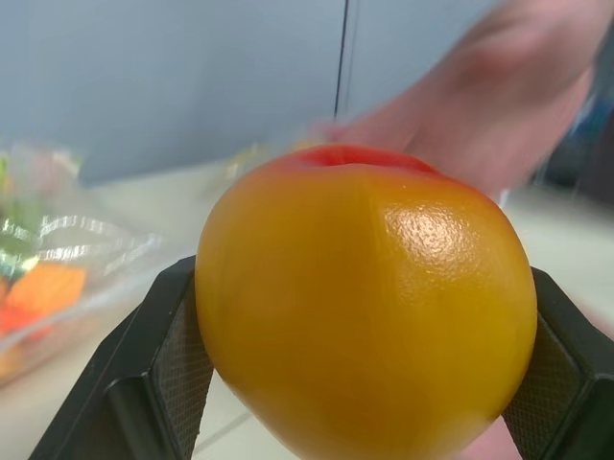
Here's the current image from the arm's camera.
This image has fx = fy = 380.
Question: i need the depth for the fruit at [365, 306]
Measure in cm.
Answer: The fruit at [365, 306] has a depth from the camera of 5.6 centimetres.

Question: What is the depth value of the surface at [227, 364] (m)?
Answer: Relative to the camera, the surface at [227, 364] sits at a depth of 0.068 metres.

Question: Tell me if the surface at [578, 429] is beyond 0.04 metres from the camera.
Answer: Yep

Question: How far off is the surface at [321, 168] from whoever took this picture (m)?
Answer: The estimated depth of the surface at [321, 168] from the camera is 0.070 metres.

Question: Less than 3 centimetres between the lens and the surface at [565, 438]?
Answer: Nope

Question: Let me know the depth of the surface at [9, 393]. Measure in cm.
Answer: In camera coordinates, the surface at [9, 393] has a depth of 21.5 centimetres.

